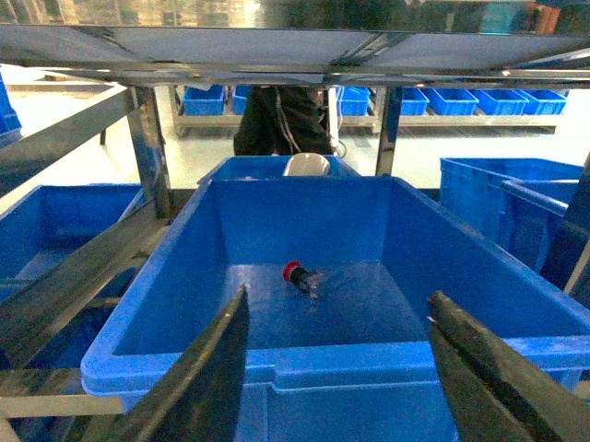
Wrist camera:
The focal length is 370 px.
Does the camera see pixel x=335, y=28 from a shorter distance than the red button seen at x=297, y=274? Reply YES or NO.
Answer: YES
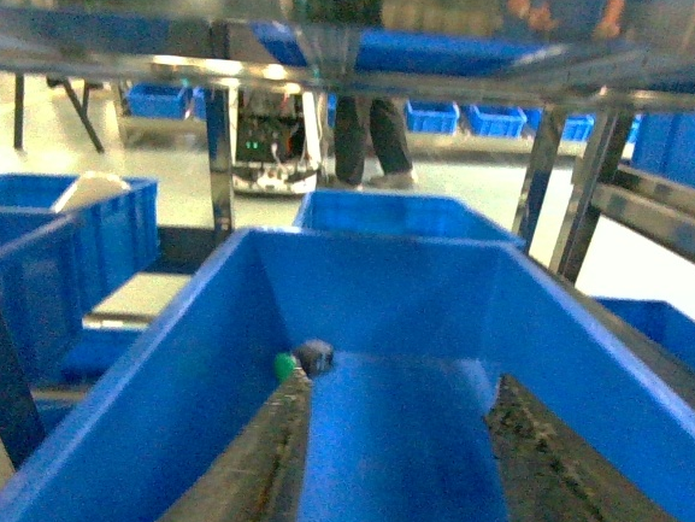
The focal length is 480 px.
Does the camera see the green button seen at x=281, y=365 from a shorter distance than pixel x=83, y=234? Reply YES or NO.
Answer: YES
